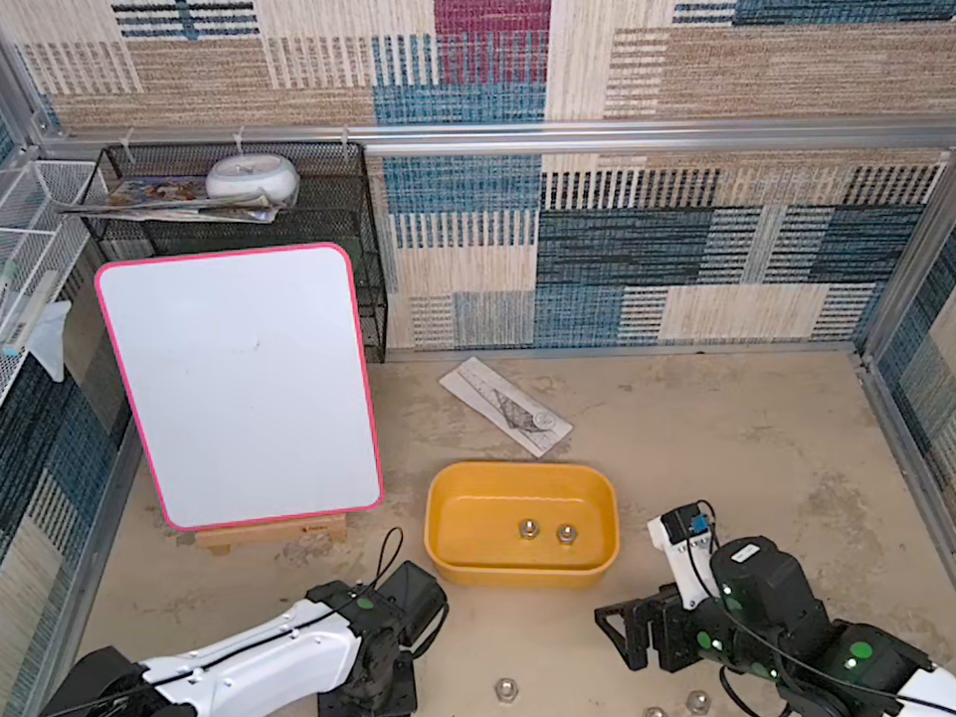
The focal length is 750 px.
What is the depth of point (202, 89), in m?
0.912
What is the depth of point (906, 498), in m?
1.061
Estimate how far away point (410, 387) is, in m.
1.205
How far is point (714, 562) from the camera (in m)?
0.633
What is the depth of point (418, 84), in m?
0.917
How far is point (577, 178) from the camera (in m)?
1.033
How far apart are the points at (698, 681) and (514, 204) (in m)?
0.672
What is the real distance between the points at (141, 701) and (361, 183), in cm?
70.4
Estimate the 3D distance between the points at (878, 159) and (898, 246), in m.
0.162
